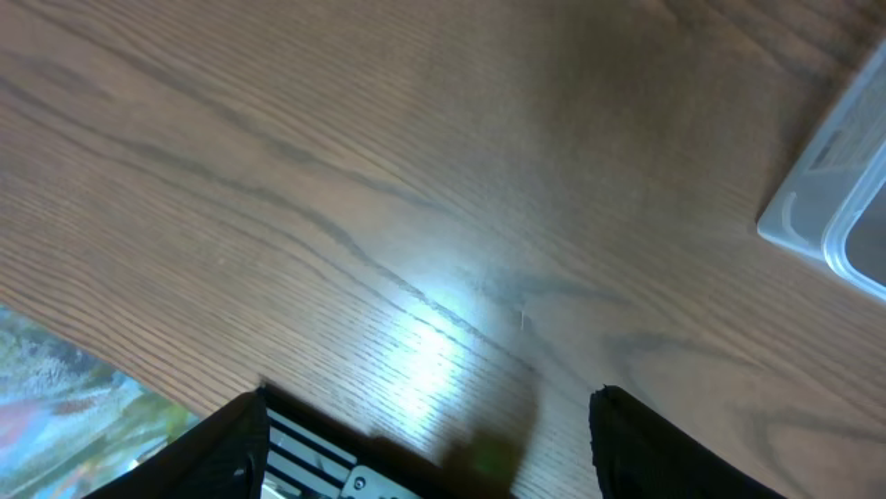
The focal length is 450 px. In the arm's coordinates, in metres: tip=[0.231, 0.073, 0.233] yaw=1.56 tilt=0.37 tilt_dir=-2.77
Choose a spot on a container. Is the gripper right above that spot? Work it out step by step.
Container: at (823, 219)
Going straight down, the gripper lands at: (491, 258)
Offset right in the image ≈ 0.171 m
Offset up in the image ≈ 0.037 m
Image right, in the arm's axes = (cos(yaw), sin(yaw)) = (cos(1.56), sin(1.56)) = (0.011, 1.000)
Image up, in the arm's axes = (-sin(yaw), cos(yaw)) = (-1.000, 0.011)
Move = offset right · image right + offset up · image up = 0.171 · (0.011, 1.000) + 0.037 · (-1.000, 0.011) = (-0.035, 0.171) m
Goal = tip + move = (0.231, 0.073) + (-0.035, 0.171) = (0.196, 0.244) m
Length of the move = √((-0.035)² + 0.171²) = 0.175 m
Lined up (within 0.02 m)? 0.175 ≥ 0.02, so no
